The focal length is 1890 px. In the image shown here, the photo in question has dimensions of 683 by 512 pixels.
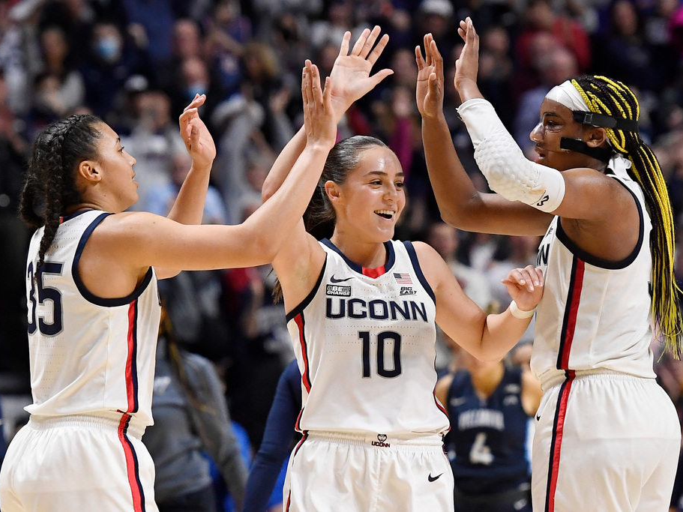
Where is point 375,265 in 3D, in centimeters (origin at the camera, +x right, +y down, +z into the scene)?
(15, 4, 825)

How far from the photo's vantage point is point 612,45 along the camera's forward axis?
2706 centimetres

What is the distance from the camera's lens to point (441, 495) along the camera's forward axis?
25.0 ft

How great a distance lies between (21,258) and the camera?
1812cm

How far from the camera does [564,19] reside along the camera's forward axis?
2688cm

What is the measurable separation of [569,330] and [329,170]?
1.40 m

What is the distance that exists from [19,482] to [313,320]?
145cm

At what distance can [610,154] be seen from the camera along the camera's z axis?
832 centimetres

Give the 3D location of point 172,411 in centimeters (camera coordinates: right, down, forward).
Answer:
(-111, 102, 1248)

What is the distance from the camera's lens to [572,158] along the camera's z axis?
8297mm

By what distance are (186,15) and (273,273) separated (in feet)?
24.3

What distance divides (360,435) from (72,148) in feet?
5.34

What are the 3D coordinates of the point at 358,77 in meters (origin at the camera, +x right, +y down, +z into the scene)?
(0.07, -0.77, 8.13)

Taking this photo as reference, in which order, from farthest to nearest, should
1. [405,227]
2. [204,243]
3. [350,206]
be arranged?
[405,227], [350,206], [204,243]

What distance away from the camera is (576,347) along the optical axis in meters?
7.82

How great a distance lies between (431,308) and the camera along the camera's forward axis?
8.07 metres

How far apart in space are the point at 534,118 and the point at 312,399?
1612cm

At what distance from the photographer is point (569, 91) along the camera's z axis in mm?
8305

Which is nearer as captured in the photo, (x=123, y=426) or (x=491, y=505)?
(x=123, y=426)

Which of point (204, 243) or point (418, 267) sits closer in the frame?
point (204, 243)

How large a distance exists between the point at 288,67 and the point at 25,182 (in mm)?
16922

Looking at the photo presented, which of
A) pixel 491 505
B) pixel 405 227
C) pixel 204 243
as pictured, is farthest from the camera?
pixel 405 227
